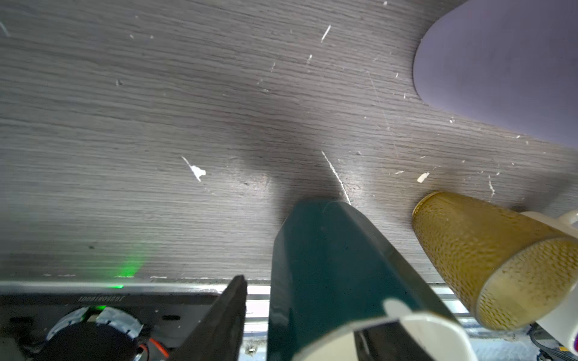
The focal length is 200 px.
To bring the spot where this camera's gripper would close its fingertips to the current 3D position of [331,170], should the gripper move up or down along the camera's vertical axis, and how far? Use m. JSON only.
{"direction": "up", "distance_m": 0.053}

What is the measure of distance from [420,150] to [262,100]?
13.1cm

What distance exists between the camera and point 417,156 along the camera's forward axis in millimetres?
167

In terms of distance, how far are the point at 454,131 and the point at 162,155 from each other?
0.734 ft

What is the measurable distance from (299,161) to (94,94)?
5.24 inches

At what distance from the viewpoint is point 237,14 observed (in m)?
0.117

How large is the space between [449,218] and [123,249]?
10.02 inches

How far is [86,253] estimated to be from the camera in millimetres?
156

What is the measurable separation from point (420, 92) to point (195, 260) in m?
0.217

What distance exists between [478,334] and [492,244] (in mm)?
243

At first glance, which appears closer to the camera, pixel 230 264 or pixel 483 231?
pixel 483 231

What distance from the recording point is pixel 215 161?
145 millimetres

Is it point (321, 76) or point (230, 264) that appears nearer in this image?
point (321, 76)

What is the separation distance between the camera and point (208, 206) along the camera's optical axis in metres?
0.156

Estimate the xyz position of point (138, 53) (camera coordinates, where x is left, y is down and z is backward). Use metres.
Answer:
(0.090, -0.065, -0.116)

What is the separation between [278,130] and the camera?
14.4 centimetres

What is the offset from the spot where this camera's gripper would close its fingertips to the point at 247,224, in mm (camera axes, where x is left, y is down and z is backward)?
(40, -11, -72)

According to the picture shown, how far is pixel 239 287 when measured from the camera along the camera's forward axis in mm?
85

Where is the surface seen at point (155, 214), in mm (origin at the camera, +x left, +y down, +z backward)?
(105, 29, -152)

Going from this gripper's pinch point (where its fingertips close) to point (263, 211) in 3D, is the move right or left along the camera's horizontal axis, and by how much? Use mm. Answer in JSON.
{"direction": "left", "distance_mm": 26}

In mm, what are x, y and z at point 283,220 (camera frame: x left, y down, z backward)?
(9, 37, -170)

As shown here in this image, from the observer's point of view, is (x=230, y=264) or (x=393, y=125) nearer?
(x=393, y=125)

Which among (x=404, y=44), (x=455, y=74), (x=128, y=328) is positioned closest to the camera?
(x=455, y=74)

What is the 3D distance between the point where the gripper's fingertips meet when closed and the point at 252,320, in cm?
15.0

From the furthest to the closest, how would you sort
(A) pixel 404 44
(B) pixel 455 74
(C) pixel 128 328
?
(C) pixel 128 328 > (A) pixel 404 44 > (B) pixel 455 74

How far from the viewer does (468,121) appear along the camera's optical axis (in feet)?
0.534

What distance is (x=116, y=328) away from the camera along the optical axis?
0.573ft
